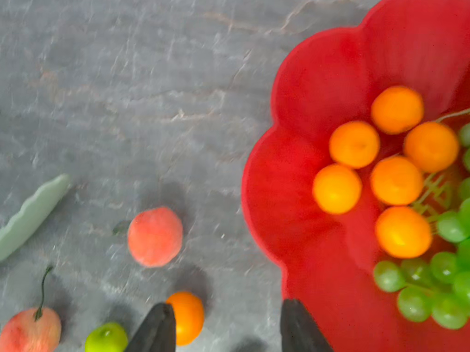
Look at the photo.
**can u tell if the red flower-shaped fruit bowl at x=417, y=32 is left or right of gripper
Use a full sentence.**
Compared with the jaws, the red flower-shaped fruit bowl at x=417, y=32 is off to the right.

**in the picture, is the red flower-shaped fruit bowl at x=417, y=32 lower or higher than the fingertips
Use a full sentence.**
The red flower-shaped fruit bowl at x=417, y=32 is higher in the picture.

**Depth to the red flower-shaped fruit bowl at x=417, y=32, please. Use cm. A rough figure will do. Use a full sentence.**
From the look of it, the red flower-shaped fruit bowl at x=417, y=32 is 22 cm from the camera.

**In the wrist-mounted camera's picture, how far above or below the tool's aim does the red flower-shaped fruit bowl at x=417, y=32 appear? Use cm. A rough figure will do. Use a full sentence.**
Looking through the wrist camera, the vertical separation between the gripper's forward line and the red flower-shaped fruit bowl at x=417, y=32 is 5 cm up.

